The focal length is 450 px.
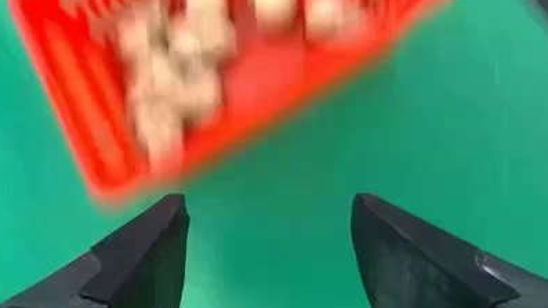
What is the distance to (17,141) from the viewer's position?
225mm

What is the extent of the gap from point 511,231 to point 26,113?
23.7 centimetres

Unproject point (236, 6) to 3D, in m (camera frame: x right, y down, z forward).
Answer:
(-0.019, -0.074, 0.221)

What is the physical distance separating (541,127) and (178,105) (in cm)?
15.5

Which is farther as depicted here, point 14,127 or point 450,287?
point 14,127

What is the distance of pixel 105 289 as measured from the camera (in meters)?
0.062

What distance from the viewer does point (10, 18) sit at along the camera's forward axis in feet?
0.799

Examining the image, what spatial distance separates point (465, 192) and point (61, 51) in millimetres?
184

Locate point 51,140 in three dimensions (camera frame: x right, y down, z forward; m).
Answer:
(-0.116, -0.007, 0.223)

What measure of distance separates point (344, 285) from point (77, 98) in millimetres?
136

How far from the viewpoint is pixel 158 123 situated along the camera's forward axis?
19.7 centimetres

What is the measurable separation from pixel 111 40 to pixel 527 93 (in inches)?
7.52

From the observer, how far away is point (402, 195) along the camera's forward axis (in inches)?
7.74

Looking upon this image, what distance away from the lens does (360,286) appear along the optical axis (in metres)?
0.190

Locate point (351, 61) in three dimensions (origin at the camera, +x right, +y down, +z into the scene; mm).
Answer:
(28, -35, 170)

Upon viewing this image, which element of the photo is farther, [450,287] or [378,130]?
[378,130]

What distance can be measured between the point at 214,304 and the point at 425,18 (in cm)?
16.1

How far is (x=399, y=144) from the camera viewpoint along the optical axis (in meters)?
0.202

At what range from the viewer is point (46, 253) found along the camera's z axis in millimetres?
210

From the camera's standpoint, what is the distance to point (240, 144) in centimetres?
21.0
